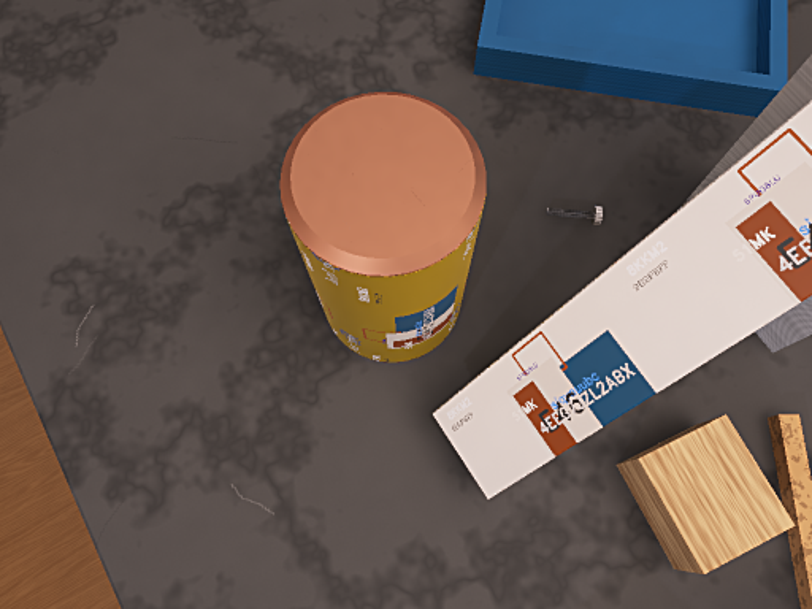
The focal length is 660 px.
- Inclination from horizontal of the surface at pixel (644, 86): 90°
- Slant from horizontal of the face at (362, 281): 89°
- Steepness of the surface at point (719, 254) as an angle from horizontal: 49°
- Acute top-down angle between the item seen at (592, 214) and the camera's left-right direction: 5°
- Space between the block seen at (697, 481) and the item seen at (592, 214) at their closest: 10.5 centimetres
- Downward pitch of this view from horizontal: 72°
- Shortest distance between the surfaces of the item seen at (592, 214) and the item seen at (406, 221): 5.6 centimetres
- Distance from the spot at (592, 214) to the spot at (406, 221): 15.9 centimetres
